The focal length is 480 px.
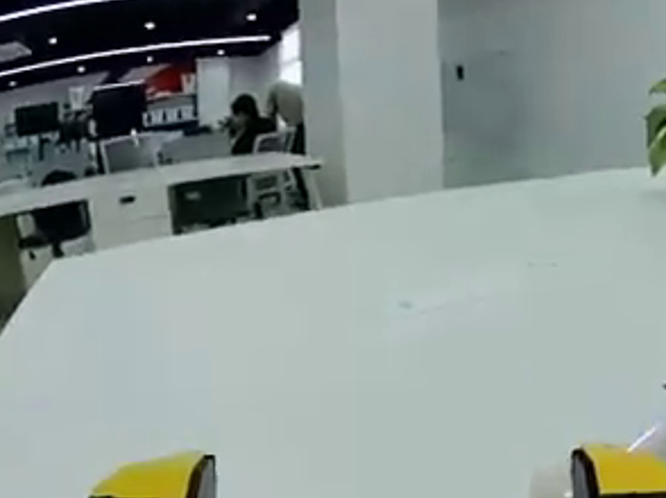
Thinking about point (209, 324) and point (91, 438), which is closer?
point (91, 438)

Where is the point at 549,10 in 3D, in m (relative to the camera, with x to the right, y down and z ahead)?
(1.371, -1.563, 2.598)

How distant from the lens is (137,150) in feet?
10.382

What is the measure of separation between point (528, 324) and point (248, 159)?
2695 millimetres

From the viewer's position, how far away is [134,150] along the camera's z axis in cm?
316.1

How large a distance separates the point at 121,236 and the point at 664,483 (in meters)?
2.259

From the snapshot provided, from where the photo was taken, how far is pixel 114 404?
1.148ft

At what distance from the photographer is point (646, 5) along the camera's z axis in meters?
1.930

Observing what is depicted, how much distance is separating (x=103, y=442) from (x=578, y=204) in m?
0.938

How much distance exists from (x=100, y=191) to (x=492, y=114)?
267.0cm

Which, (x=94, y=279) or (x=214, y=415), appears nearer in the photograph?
(x=214, y=415)

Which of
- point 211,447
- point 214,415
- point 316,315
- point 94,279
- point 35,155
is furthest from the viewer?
point 35,155

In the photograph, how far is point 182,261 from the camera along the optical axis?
2.452 feet

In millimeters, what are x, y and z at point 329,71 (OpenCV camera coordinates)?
(-36, -1056, 2718)

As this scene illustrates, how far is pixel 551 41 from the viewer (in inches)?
104.05

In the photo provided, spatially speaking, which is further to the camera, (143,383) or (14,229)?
(14,229)

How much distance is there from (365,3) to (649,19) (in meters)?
1.631

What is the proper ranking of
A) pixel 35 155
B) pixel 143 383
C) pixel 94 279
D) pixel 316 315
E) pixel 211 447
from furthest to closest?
pixel 35 155, pixel 94 279, pixel 316 315, pixel 143 383, pixel 211 447

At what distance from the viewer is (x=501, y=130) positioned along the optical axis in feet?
10.576

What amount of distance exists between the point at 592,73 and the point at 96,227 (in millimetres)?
2815

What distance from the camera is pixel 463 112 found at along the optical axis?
358.0 cm

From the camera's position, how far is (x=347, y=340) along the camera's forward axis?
433 mm

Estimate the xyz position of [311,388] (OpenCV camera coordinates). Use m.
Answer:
(-0.018, 0.108, 0.362)
